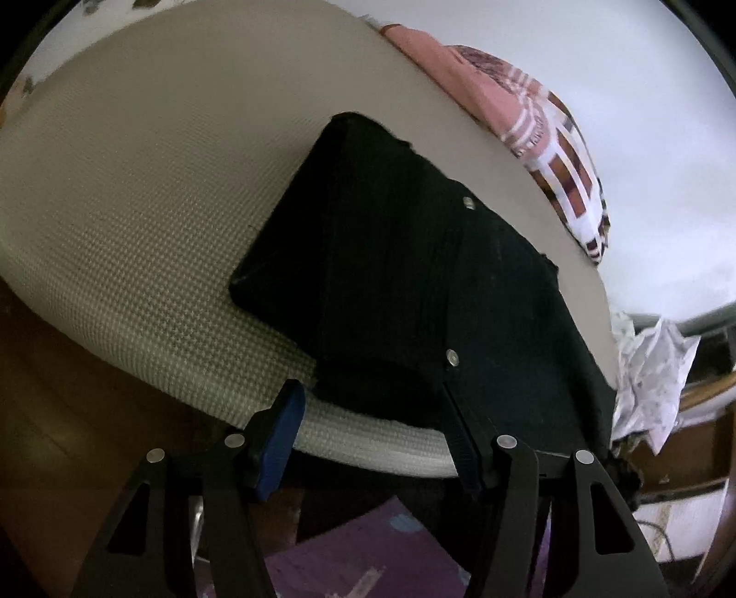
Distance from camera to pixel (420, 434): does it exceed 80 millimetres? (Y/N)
Y

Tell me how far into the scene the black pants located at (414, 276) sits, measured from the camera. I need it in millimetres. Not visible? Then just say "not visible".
147 millimetres

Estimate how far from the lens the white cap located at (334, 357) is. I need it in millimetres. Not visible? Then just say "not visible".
not visible

